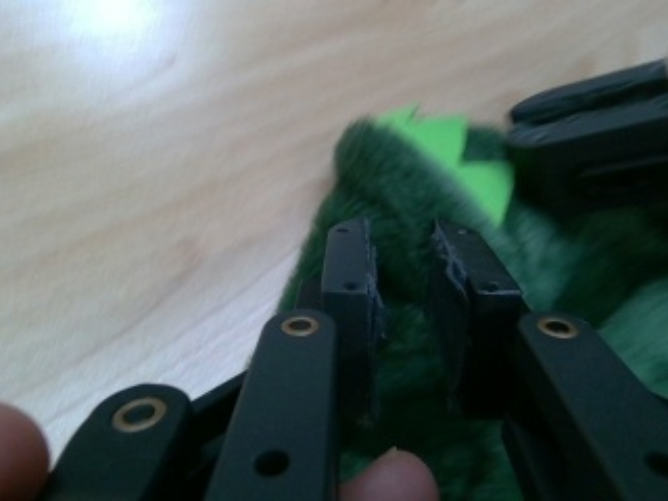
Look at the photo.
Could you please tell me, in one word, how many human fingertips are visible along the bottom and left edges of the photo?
Two
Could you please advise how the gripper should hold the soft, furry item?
Gently, by a fold of fabric
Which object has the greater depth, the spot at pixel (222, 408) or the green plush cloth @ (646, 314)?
the green plush cloth @ (646, 314)
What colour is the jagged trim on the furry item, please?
The jagged trim is bright green.
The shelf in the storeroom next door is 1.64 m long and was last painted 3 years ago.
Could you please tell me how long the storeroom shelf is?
1.64 m
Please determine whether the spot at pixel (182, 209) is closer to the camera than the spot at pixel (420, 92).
yep
